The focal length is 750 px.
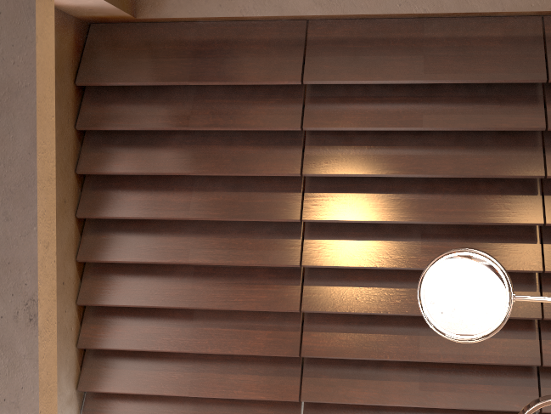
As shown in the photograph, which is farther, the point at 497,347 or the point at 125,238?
the point at 125,238

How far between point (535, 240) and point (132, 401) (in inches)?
73.6

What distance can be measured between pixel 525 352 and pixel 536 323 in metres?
0.13

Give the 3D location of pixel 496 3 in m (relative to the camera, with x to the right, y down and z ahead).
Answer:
(0.90, -0.82, 3.01)

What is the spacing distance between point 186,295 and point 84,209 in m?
0.58

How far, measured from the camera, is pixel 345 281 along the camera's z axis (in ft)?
10.4

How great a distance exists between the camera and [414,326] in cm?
312

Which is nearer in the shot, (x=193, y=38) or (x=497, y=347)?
(x=497, y=347)

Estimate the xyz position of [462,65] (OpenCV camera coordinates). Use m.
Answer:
(0.76, -0.57, 3.01)

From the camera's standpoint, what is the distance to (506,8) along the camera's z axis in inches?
118

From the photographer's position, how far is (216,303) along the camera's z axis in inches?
126

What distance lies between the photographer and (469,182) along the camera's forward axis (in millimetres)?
3077

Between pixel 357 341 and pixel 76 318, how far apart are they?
4.03 feet

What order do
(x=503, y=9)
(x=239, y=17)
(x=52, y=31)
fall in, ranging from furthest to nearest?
1. (x=239, y=17)
2. (x=503, y=9)
3. (x=52, y=31)

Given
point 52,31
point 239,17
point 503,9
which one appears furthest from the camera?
point 239,17

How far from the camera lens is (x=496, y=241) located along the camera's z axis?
3039 millimetres

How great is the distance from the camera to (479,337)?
55.6 inches

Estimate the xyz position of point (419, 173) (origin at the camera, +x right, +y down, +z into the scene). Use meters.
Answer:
(0.59, -0.13, 3.02)

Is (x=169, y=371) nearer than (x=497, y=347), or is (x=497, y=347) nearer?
(x=497, y=347)

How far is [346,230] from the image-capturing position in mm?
3166

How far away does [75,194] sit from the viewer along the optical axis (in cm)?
330

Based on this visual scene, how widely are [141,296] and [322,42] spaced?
133 centimetres

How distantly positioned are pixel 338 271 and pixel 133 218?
90cm
